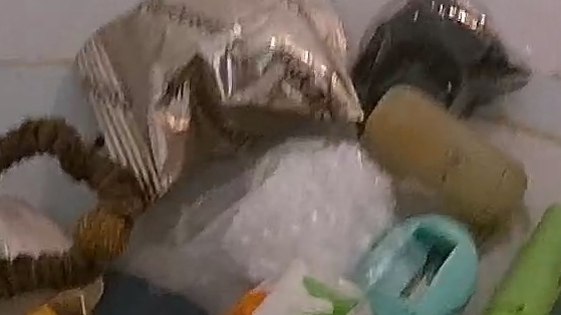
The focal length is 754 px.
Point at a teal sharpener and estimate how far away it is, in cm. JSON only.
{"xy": [419, 282], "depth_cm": 20.4}
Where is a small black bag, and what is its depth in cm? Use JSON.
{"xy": [439, 46], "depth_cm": 23.5}
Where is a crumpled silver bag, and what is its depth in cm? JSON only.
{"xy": [223, 56], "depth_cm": 21.7}
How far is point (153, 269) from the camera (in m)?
0.23
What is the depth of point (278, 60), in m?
0.22
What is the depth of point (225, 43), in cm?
21.7
